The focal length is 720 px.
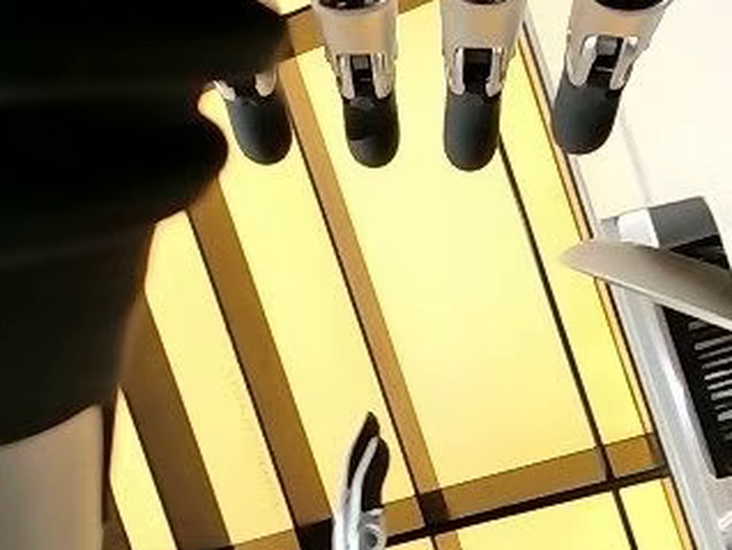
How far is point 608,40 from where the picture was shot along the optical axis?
13.5cm

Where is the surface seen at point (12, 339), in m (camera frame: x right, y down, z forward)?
(-0.027, 0.005, 0.057)

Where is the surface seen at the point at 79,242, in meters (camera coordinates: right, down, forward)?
(-0.021, -0.002, 0.054)

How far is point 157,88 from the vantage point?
0.055 meters

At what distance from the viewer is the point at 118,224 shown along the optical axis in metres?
0.056

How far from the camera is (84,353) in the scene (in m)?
0.062

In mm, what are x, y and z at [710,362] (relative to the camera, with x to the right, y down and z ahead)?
(257, 66, 544)

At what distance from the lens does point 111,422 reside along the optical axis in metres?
0.074

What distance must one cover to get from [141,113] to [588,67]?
0.106 meters

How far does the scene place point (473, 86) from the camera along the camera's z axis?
15.5cm

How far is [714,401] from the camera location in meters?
0.549

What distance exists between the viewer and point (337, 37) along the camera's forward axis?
0.435 ft

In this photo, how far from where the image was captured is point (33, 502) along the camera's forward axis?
6.9cm
